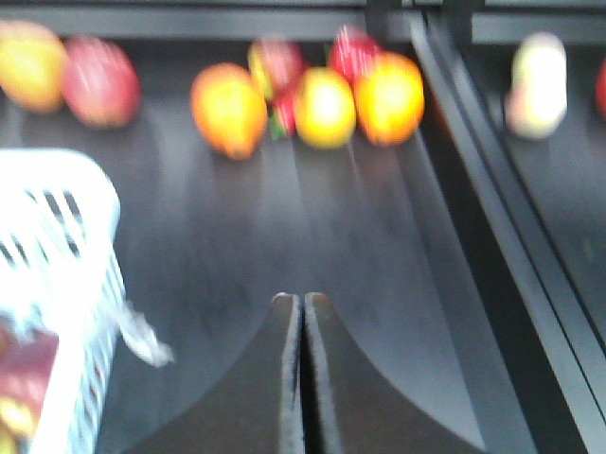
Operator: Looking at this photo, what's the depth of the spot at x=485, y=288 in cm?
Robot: Depth: 49.7 cm.
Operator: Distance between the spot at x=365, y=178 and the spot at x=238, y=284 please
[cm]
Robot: Looks like 22.4 cm.
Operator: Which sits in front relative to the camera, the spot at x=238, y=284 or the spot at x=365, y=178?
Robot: Going with the spot at x=238, y=284.
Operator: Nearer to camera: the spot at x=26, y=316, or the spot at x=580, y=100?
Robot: Pretty sure it's the spot at x=26, y=316.
